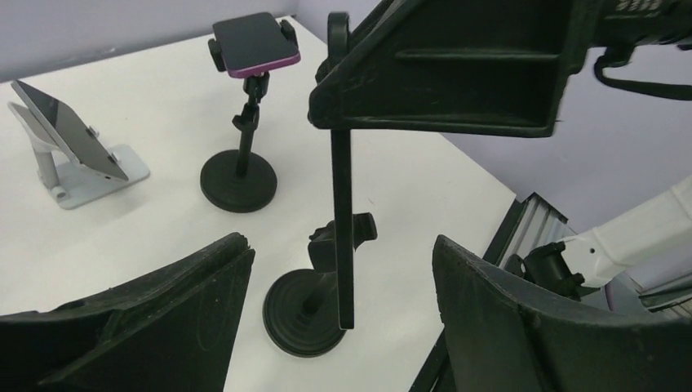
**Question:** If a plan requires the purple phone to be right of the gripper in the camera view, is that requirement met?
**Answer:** No.

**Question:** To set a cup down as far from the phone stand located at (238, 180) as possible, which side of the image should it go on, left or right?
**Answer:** Right.

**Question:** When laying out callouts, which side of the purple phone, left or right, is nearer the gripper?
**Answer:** Right.

